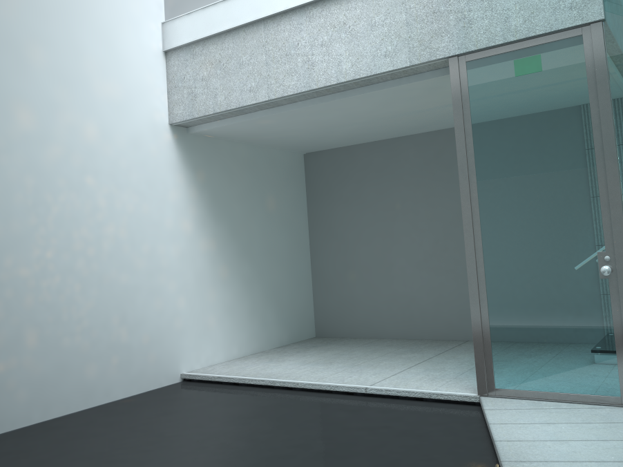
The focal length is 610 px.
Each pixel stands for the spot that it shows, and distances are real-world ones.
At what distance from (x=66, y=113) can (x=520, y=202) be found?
10.1 ft

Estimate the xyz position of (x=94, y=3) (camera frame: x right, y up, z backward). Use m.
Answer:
(-1.63, 1.72, -4.49)

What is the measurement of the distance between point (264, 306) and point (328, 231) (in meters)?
1.14

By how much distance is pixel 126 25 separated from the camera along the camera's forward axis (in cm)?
474

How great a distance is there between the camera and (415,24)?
3836 millimetres

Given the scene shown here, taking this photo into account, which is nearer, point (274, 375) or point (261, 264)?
point (274, 375)

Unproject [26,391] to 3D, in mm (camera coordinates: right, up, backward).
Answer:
(-1792, -990, -3885)

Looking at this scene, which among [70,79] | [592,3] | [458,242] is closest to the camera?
[592,3]

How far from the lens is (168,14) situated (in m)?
5.07

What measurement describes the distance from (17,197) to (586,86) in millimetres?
3487

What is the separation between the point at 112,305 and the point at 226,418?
4.35ft

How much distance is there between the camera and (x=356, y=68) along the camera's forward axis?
13.4ft

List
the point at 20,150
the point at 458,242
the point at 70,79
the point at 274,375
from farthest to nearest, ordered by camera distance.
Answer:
the point at 458,242, the point at 274,375, the point at 70,79, the point at 20,150

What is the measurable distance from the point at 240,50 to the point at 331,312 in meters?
3.05

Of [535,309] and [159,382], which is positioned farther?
[159,382]

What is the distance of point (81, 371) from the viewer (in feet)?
13.9

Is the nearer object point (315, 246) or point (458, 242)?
point (458, 242)

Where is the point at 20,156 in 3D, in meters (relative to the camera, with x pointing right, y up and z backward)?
(-1.89, 0.50, -3.94)

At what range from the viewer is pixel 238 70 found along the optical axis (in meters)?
4.63

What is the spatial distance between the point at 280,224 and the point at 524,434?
148 inches

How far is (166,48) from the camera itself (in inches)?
198

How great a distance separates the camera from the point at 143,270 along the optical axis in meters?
4.73

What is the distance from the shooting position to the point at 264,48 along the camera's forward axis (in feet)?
14.7
